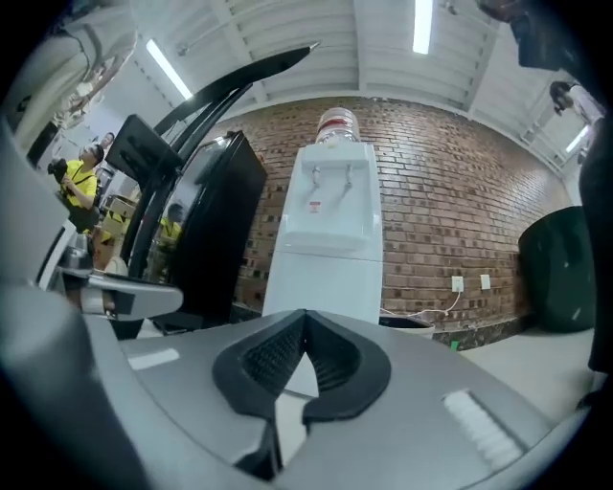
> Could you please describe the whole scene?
A white water dispenser with a bottle on top stands against a brick wall, with a tall black object to its left and a dark green object to the right. People are visible at the sides, including someone in a yellow shirt on the left. The grey and black parts of a gripper fill the foreground, under a white ceiling with bright strip lights.
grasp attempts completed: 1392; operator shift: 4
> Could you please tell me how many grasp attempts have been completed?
1392 grasp attempts have been completed.
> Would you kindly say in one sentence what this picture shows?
It is a wide-angle view over a gripper, looking towards a white water dispenser in front of a brick wall.
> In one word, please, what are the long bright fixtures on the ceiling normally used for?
Lighting
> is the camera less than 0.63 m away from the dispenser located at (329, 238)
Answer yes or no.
Yes.
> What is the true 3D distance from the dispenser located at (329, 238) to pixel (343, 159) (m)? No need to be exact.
0.29 m.
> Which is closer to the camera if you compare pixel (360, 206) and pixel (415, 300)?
Pixel (360, 206).
